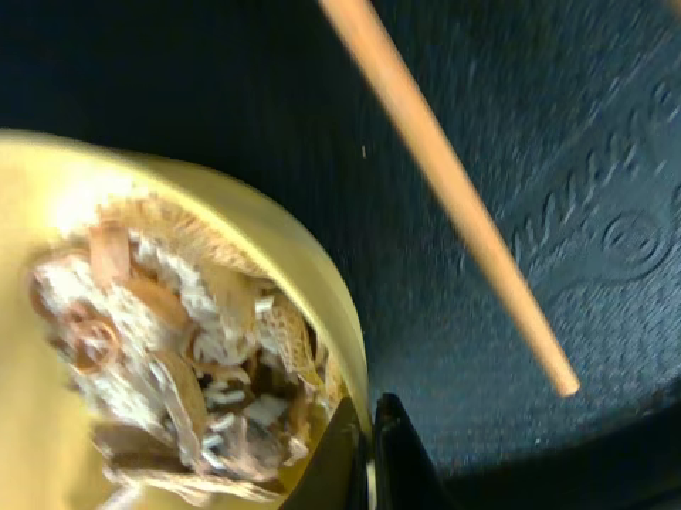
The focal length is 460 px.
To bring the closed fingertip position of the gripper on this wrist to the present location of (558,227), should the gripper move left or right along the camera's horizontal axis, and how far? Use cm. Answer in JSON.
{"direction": "right", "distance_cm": 4.8}

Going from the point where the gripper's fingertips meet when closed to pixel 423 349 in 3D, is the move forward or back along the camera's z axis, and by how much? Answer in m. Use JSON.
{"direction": "forward", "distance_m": 0.032}

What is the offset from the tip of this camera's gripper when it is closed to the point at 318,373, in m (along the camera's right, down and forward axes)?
(-0.012, -0.004, 0.024)

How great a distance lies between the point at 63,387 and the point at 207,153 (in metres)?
0.080

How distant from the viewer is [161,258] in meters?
0.121

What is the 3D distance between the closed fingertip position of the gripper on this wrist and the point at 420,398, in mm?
41

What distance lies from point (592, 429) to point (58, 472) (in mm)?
151

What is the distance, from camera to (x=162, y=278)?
12.3 centimetres

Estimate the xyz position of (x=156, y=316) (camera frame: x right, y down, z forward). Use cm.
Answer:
(-4.6, 1.6, 12.1)

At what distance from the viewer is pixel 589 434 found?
0.123 m

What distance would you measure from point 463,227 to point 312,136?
0.147ft

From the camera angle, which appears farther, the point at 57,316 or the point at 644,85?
the point at 57,316

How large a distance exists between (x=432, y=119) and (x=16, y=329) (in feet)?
0.411

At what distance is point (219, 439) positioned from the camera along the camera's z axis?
0.405ft

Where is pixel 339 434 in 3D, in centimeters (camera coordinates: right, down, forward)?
(0.0, 2.9, 7.5)

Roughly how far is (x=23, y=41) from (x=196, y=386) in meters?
0.102

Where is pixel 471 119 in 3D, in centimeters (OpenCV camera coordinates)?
(3.2, -3.3, 10.9)

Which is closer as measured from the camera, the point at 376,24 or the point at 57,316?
the point at 376,24

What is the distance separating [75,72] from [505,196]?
117mm

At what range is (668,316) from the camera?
0.111 m

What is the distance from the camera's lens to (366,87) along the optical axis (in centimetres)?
11.2

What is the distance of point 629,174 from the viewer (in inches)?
4.12

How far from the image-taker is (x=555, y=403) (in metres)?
0.123

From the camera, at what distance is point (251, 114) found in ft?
0.393
